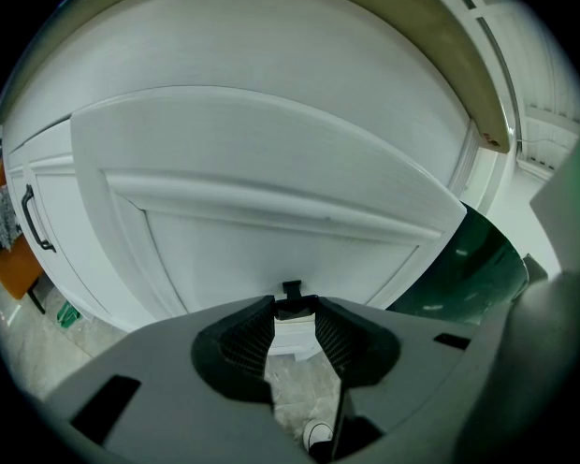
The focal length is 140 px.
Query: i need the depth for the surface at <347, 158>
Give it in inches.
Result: I'd estimate 2.3 in.
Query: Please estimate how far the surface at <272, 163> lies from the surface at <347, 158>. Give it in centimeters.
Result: Estimated: 3.5 cm.
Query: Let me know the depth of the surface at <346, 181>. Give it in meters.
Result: It's 0.066 m away.
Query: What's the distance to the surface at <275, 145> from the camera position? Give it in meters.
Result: It's 0.054 m away.
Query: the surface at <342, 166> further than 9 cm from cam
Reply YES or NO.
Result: NO
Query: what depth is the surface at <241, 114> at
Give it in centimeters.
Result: 4.4 cm or so.
